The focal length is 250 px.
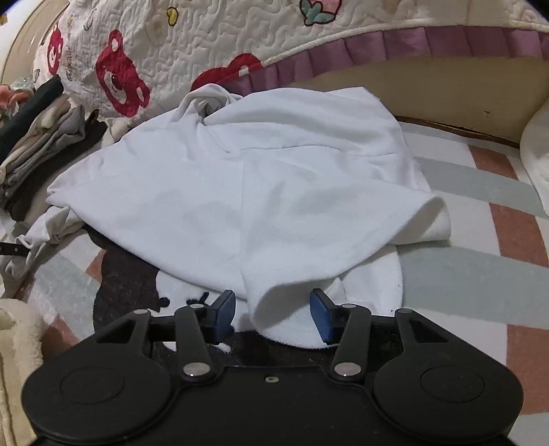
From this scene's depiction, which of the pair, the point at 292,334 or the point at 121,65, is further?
the point at 121,65

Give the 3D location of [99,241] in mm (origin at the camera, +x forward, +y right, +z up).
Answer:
(285, -226, -5)

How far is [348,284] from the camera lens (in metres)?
0.153

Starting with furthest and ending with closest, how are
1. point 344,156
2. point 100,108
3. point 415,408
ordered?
point 100,108
point 344,156
point 415,408

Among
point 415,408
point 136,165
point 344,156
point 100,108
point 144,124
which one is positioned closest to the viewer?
point 415,408

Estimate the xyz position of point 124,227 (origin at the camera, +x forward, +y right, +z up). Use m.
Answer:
(0.261, -0.168, 0.012)

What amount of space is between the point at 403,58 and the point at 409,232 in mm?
276

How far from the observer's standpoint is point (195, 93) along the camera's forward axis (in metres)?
0.398

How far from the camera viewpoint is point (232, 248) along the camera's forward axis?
207 mm

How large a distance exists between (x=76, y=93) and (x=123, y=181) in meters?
0.686

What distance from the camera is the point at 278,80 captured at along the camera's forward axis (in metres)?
0.375

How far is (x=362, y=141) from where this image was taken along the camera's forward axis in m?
0.264

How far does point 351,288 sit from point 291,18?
1.271 feet

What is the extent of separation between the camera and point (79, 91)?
58.5cm

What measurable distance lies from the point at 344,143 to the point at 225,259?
18.5cm

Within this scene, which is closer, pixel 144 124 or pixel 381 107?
pixel 381 107

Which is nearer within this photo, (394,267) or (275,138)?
(394,267)

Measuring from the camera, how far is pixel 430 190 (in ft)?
0.719

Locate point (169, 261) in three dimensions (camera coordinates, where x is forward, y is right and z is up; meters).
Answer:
(0.219, -0.091, -0.022)

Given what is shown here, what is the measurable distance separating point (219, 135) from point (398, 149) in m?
0.233

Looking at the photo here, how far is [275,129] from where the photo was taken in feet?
0.981

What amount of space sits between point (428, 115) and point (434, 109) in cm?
1.5

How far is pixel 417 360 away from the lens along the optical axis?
0.055m
